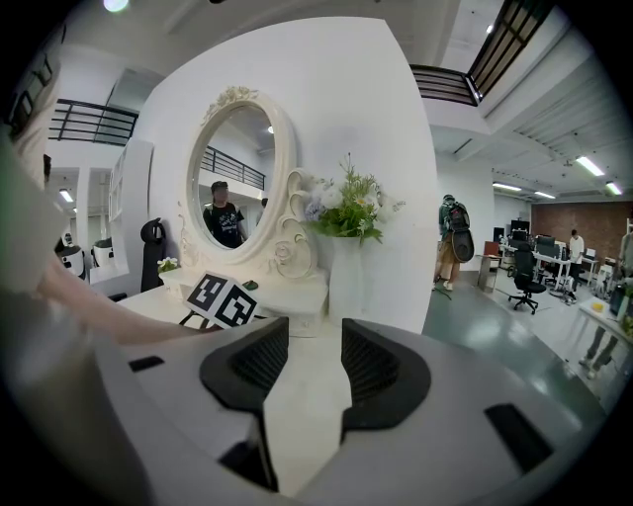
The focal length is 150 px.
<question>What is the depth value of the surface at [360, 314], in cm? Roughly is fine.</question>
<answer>The depth is 37 cm.</answer>
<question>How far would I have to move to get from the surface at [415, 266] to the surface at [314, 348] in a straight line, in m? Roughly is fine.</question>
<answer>They're about 0.34 m apart.</answer>
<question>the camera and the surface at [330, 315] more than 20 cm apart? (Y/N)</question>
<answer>Y</answer>
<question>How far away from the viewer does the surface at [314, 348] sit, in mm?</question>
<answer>Roughly 295 mm.</answer>
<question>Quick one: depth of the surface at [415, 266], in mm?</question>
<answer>That's 376 mm.</answer>
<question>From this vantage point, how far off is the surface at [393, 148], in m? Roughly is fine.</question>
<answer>It's roughly 0.35 m from the lens.</answer>
